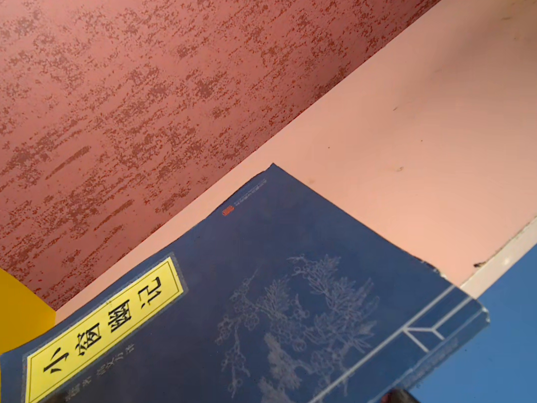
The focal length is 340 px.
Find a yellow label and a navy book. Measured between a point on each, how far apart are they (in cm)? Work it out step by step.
Yellow label: pixel (90, 338), depth ≈ 17.4 cm
Navy book: pixel (240, 352), depth ≈ 12.4 cm
Offset in the image plane ≈ 7.6 cm
Depth offset = 17.4 − 12.4 = 5.0 cm
Total distance = √(offset in the image plane² + depth offset²) = √(7.6² + 5.0²) = 9.1 cm
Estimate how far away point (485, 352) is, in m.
0.333
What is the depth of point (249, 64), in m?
0.481
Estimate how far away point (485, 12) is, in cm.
25.3
